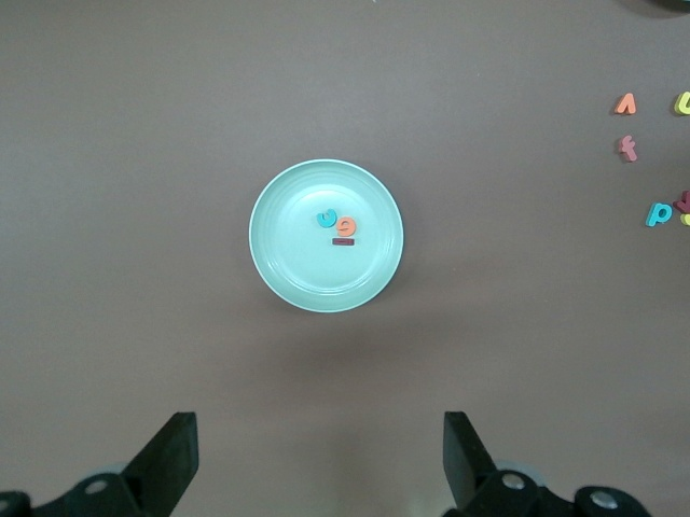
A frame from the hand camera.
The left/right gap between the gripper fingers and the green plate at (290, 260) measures 7 centimeters to the left.
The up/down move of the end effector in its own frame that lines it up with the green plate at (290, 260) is 3 centimeters up.
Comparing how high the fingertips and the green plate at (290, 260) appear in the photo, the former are lower.
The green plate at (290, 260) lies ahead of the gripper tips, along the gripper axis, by 40 centimeters.
